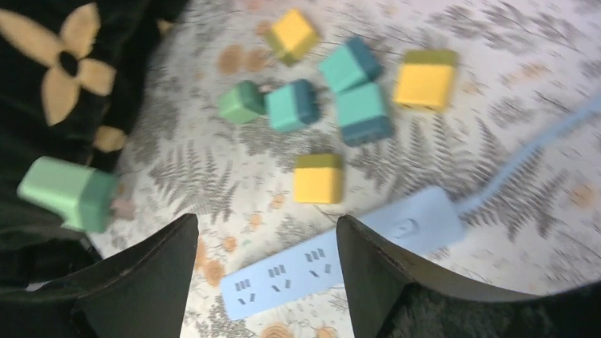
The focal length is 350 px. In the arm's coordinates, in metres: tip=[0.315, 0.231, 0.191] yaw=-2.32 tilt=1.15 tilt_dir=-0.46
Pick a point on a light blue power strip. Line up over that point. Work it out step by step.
Light blue power strip: at (419, 223)
Spot straight below the gripper: (382, 233)
Offset right in the image ~ 0.036 m
Offset up in the image ~ 0.006 m
Image right, in the arm's axes = (cos(yaw), sin(yaw)) = (cos(-2.32), sin(-2.32)) = (-0.681, -0.732)
Image up, in the arm's axes = (-sin(yaw), cos(yaw)) = (0.732, -0.681)
Move = offset right * image right + offset up * image up = 0.036 * (-0.681, -0.732) + 0.006 * (0.732, -0.681) = (-0.020, -0.030) m
Target = tip + move = (0.315, 0.231) + (-0.020, -0.030) = (0.295, 0.201) m
Distance to move = sqrt((-0.020)**2 + (-0.030)**2) = 0.036 m
Lined up before the move (within 0.02 m)? 0.036 >= 0.02, so no
